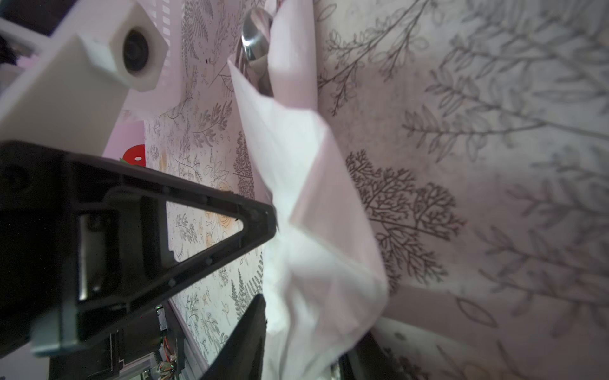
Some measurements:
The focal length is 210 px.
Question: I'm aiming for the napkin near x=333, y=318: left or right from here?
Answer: right

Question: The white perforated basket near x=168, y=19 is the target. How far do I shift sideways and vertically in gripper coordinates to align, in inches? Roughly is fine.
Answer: left by 6, up by 5

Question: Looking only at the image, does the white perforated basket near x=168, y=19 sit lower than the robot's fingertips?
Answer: no

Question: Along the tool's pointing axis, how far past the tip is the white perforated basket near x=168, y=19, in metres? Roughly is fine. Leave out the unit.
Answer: 0.23

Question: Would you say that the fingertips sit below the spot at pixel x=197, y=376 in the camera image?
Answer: no

